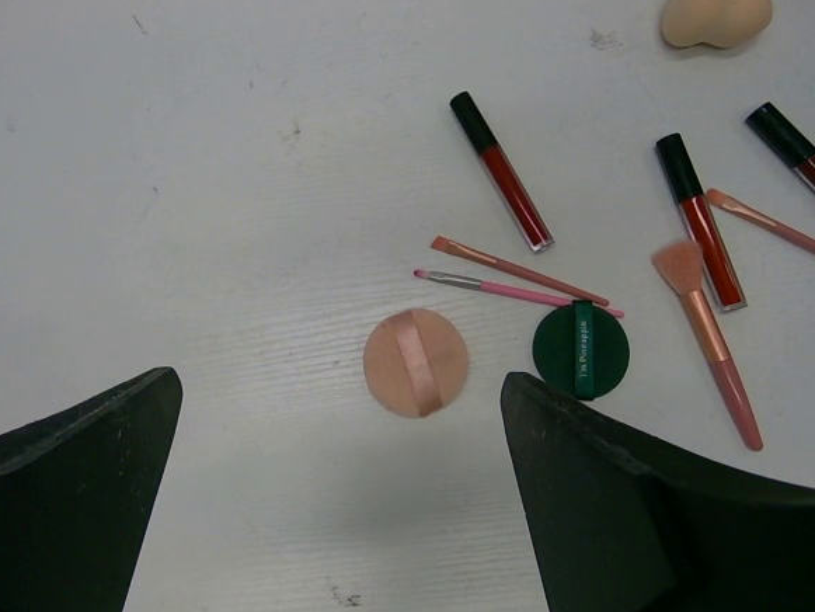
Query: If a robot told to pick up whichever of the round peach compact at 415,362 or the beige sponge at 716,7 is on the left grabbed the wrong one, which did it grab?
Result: The beige sponge.
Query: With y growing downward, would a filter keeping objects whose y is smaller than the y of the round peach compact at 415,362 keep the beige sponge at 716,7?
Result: Yes.
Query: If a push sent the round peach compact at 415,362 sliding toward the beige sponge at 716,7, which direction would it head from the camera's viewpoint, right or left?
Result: Right.
